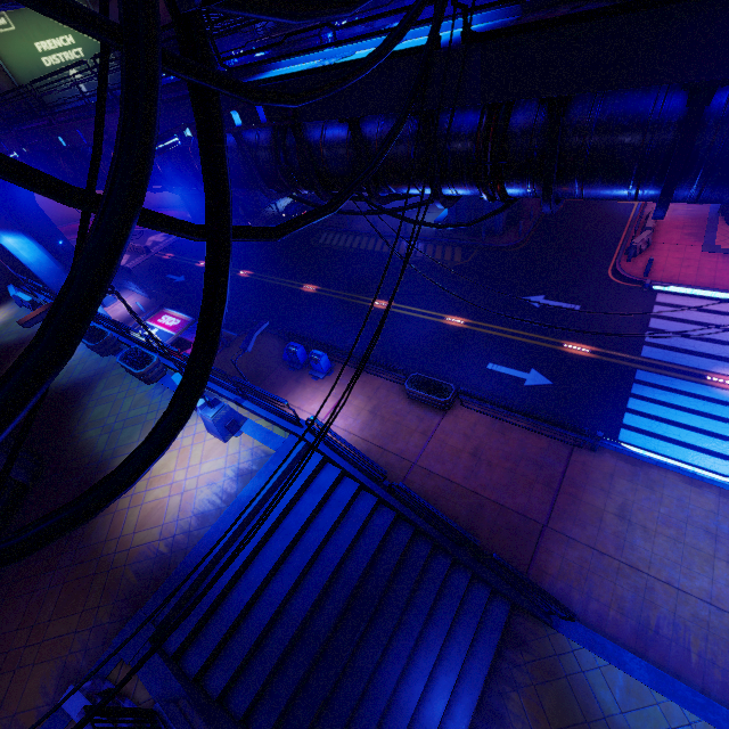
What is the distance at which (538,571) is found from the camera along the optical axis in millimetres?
11398

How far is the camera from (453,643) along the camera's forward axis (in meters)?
10.2

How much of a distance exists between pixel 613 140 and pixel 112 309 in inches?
1414

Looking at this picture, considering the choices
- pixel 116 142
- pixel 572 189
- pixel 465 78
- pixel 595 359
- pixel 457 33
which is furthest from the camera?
pixel 595 359

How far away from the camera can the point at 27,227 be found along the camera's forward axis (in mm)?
27281

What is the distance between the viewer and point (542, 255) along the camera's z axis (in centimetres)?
2306

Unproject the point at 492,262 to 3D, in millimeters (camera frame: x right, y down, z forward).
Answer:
(8350, -6643, 23750)

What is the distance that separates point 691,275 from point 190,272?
1406 inches

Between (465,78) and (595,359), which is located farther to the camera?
(595,359)

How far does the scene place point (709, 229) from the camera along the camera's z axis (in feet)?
68.6

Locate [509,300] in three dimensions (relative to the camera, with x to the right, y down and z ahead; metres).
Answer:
(8.30, -3.68, 20.83)

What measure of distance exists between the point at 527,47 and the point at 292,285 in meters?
24.1

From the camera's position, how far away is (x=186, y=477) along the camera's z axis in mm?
11539

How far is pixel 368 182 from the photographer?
7.46 m

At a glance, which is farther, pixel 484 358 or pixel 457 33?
pixel 484 358

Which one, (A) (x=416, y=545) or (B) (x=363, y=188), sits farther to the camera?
(A) (x=416, y=545)

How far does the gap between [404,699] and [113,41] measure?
42.2 feet

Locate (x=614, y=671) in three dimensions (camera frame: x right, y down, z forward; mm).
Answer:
(6479, 7955, 9445)

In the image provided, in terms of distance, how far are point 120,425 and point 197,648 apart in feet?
28.4

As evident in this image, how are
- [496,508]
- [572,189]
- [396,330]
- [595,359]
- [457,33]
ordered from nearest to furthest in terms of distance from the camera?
[572,189], [457,33], [496,508], [595,359], [396,330]

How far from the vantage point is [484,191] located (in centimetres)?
646

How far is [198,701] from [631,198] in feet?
40.7

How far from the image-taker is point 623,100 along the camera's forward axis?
190 inches
